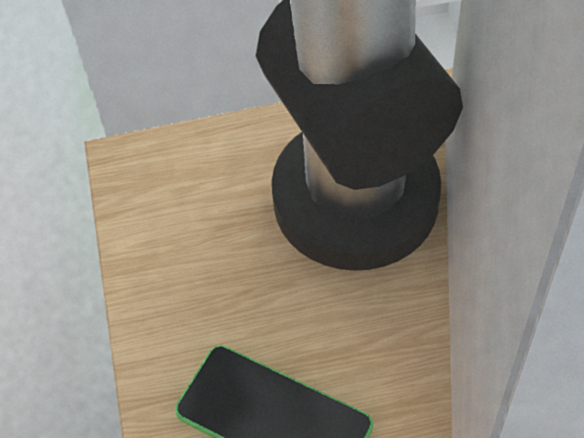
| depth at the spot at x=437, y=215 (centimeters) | 85.1 |
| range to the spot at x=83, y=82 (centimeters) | 202.9 |
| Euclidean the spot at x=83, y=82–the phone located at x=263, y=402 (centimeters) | 139.8 |
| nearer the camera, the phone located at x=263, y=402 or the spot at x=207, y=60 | phone located at x=263, y=402 |
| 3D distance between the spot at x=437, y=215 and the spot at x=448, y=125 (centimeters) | 14.4 |
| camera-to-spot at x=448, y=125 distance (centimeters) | 72.3 |
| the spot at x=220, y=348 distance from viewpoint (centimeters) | 78.3 |
